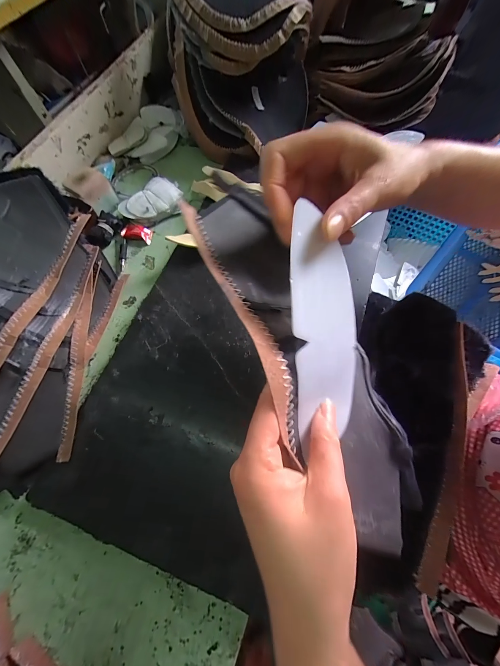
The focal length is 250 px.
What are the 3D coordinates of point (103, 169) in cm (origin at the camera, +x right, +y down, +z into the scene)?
(-26.4, -29.5, 45.5)

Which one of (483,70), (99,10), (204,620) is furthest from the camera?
(99,10)

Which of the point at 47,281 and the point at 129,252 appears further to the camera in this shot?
the point at 129,252

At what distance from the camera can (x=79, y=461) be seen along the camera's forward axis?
28.3cm

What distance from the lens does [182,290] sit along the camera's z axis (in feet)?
1.199

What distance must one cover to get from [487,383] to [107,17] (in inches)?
75.07

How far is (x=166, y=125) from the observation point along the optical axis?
492mm

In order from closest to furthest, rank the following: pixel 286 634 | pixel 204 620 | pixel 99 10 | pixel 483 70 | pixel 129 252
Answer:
pixel 286 634 < pixel 204 620 < pixel 129 252 < pixel 483 70 < pixel 99 10

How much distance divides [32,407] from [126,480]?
131mm

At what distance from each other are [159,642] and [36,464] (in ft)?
0.715

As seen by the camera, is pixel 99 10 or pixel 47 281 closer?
pixel 47 281

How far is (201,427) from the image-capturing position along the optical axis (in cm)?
29.4

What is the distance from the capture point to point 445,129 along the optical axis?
79.8 cm

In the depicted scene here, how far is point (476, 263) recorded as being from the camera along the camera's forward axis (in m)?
0.622

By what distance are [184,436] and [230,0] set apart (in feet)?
2.206

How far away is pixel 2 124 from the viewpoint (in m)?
1.117

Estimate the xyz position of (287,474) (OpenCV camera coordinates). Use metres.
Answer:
(0.020, 0.077, 0.138)

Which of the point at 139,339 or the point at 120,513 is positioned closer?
the point at 120,513

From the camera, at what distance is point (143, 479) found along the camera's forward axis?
0.273 metres

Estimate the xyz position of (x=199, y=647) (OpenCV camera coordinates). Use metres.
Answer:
(-0.050, 0.306, 0.246)

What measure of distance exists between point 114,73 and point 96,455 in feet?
2.091

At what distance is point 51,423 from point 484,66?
1295 millimetres

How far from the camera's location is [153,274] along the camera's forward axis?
1.330 ft
